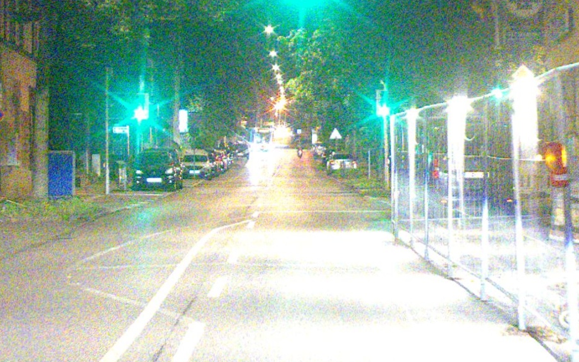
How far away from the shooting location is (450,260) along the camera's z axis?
1117 inches

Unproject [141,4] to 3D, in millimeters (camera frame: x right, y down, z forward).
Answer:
(-3436, -4061, 49919)

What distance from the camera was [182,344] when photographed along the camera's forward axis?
53.7 ft

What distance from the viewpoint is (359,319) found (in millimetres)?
18794

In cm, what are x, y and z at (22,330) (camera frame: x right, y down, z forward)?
(-221, 123, 1777)

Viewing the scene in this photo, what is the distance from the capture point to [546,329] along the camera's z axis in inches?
708

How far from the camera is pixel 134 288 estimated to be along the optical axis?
22.7 metres

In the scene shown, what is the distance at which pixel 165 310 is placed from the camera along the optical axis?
19.7m

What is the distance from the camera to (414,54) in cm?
7931

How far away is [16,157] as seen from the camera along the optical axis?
221 feet

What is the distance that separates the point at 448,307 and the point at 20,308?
13.2ft

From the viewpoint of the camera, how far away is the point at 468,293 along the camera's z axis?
880 inches

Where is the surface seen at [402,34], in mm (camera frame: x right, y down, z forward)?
(4154, -5357, 79153)

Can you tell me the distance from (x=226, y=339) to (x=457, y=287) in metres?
7.05

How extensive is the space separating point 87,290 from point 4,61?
44.3 m

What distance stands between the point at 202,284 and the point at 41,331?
18.2ft
